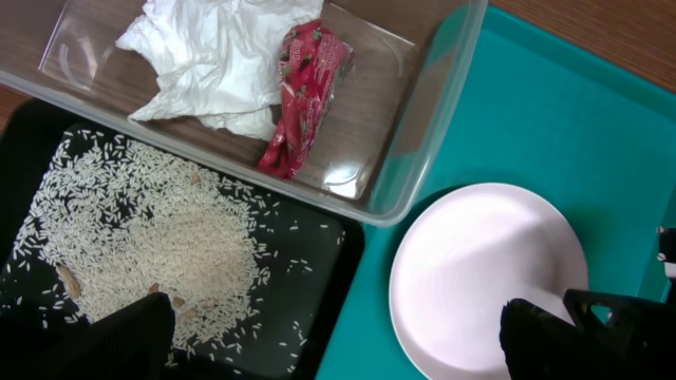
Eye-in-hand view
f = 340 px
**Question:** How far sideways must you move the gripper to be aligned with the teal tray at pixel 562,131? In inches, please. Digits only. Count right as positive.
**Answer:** +8.5

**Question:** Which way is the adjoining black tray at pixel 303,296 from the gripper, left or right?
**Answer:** left

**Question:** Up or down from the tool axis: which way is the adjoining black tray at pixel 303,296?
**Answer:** down

